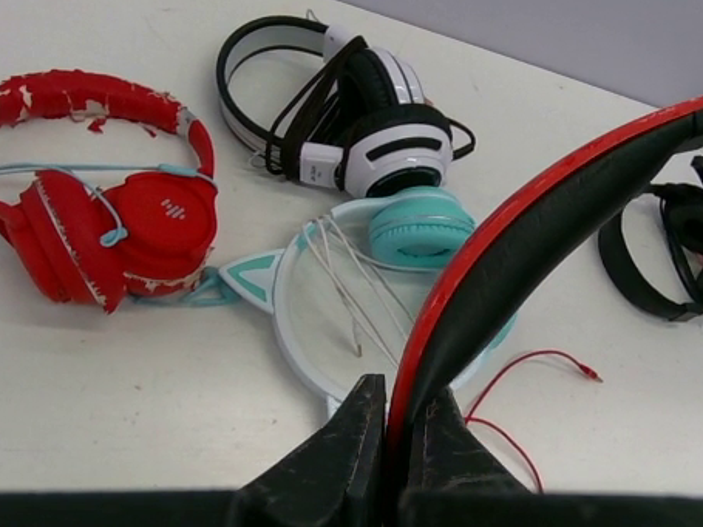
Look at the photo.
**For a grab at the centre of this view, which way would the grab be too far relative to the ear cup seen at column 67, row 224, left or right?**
right

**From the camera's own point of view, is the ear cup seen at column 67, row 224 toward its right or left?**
left

